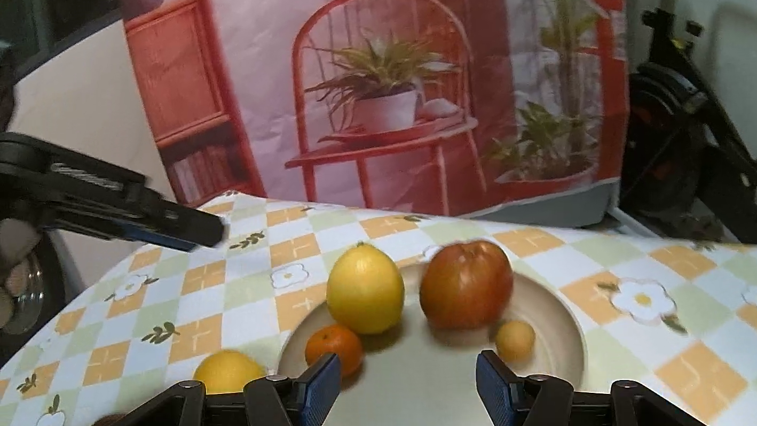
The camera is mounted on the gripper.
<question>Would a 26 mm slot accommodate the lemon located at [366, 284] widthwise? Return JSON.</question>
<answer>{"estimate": false}</answer>
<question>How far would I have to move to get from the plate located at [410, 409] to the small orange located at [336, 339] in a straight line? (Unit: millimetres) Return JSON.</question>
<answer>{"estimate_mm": 65}</answer>
